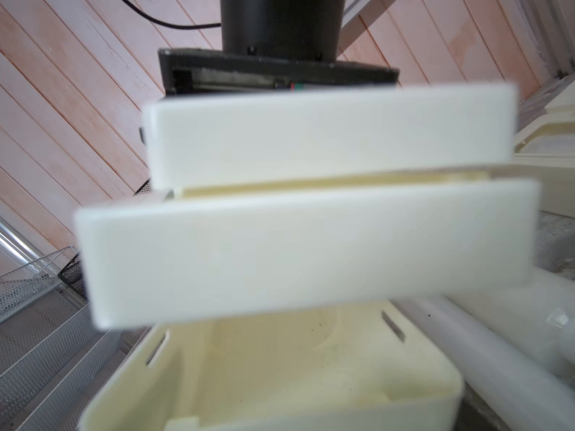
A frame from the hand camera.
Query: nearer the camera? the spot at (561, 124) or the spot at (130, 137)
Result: The spot at (561, 124) is nearer.
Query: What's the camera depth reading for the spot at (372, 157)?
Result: Looks like 4.3 cm.
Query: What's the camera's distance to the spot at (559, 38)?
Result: Estimated at 51.1 cm.
